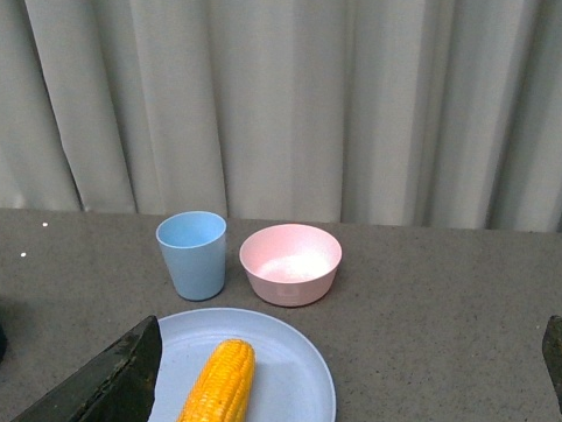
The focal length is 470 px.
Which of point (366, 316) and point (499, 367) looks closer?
point (499, 367)

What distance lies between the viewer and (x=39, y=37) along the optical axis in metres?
0.58

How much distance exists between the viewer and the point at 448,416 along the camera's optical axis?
1.289 ft

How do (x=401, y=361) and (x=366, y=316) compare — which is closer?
(x=401, y=361)

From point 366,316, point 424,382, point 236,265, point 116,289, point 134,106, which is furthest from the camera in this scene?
point 134,106

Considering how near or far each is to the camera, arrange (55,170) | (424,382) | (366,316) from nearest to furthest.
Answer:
(424,382)
(366,316)
(55,170)

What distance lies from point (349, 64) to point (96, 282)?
1.387 ft

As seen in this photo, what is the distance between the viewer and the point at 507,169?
2.163ft

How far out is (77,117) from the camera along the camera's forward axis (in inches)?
25.28

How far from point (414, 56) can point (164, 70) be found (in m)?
0.31

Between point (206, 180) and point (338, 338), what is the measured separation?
1.036 feet

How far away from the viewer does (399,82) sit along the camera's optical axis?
1.917 feet

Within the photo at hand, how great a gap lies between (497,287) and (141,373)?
54.6 centimetres

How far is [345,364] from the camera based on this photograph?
451 mm

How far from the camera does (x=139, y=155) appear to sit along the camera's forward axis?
0.69 m

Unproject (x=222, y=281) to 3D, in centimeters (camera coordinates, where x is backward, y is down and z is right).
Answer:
(-55.4, 8.4, -6.9)

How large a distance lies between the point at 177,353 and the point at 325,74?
0.38 m

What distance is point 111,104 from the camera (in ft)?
2.15

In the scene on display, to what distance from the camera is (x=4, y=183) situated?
748mm

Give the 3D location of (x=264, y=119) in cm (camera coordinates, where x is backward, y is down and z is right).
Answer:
(-62.9, -12.2, -2.2)

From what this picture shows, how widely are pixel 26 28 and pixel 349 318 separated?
0.55 m

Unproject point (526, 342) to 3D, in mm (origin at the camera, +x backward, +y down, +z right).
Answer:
(-465, 137, 256)

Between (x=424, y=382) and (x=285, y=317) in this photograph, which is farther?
(x=285, y=317)
